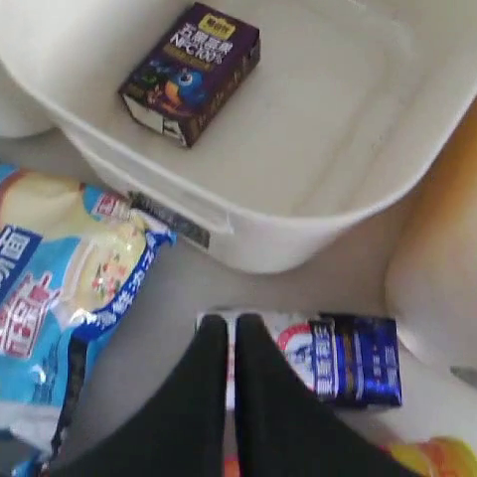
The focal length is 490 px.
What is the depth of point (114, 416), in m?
0.27
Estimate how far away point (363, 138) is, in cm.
33.0
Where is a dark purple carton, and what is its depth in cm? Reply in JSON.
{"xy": [192, 73], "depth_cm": 30.4}
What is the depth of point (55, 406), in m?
0.22
